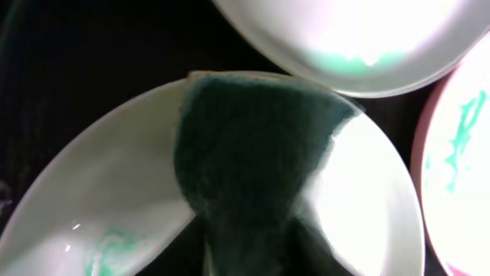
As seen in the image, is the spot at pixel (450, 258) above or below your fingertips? below
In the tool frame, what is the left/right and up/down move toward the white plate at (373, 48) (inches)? 2.6 to the right, 2.3 up
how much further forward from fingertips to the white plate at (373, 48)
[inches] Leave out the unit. 2.5
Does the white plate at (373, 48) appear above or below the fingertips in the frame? above
